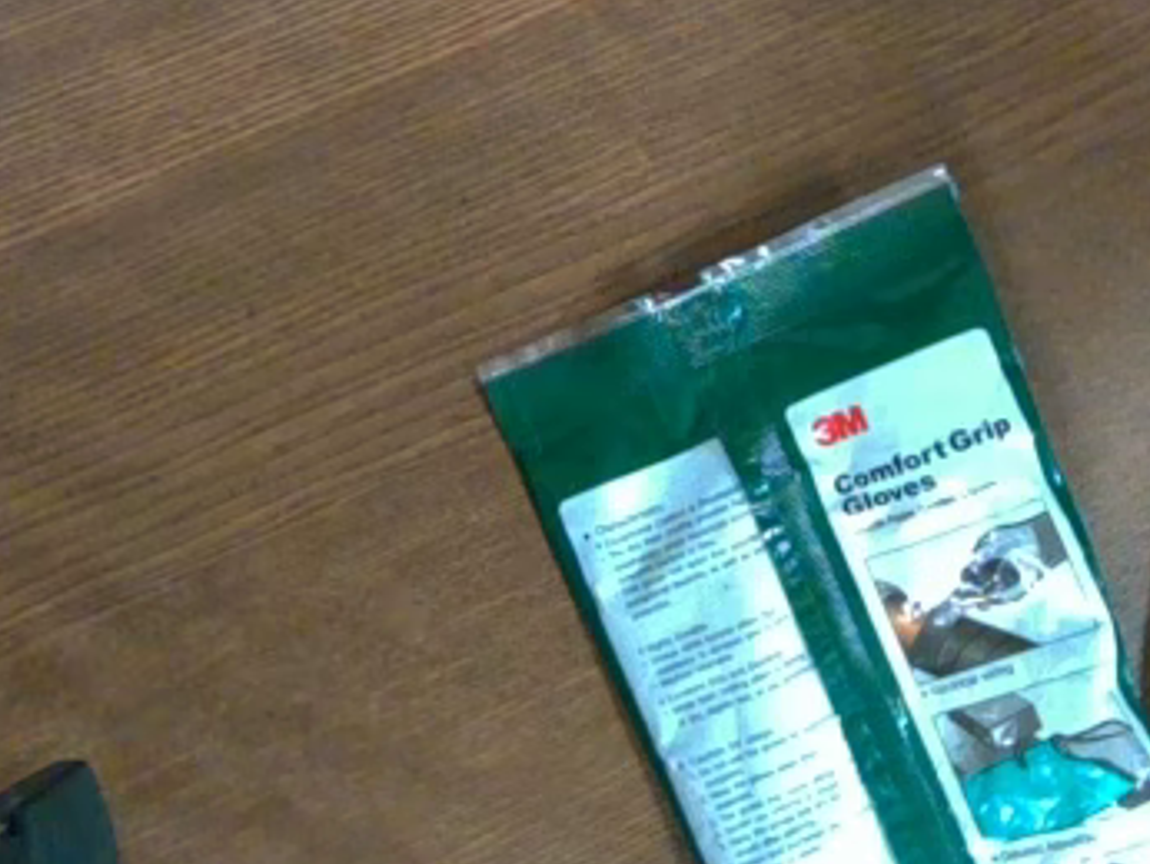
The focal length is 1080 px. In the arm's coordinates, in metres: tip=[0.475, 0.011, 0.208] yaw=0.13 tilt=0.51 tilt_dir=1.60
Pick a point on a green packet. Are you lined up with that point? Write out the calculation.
Green packet: at (815, 530)
Where the gripper would land: (603, 595)
Gap right in the picture ≈ 0.059 m
Gap up in the picture ≈ 0.020 m
Picture right, in the arm's axes = (cos(yaw), sin(yaw)) = (cos(0.13), sin(0.13)) = (0.992, 0.130)
Picture up, in the arm's axes = (-sin(yaw), cos(yaw)) = (-0.130, 0.992)
Move = gap right × picture right + gap up × picture up = 0.059 × (0.992, 0.130) + 0.020 × (-0.130, 0.992) = (0.056, 0.028) m
Goal = tip + move = (0.475, 0.011) + (0.056, 0.028) = (0.531, 0.039) m
Length of the move = √(0.056² + 0.028²) = 0.063 m
Lined up (within 0.02 m)? 0.063 ≥ 0.02, so no
